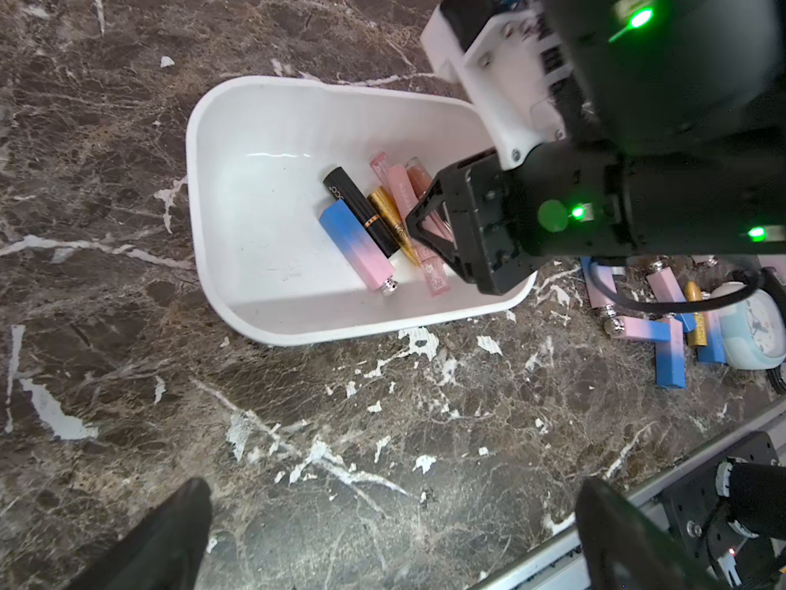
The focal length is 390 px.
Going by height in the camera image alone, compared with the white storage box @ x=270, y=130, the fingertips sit lower.
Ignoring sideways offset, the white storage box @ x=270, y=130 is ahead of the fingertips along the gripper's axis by 9.4 in.
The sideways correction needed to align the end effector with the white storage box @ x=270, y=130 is 3.6 in to the left.
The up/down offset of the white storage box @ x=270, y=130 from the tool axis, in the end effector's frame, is 2.0 in up.
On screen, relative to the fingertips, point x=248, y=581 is lower.
